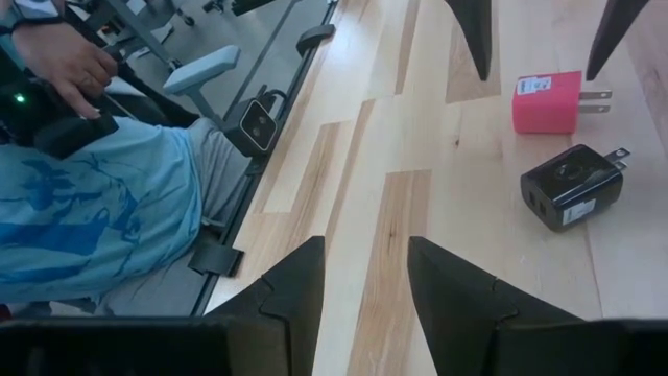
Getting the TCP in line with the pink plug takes 131 mm right and 32 mm up.
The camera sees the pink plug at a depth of 224 mm.
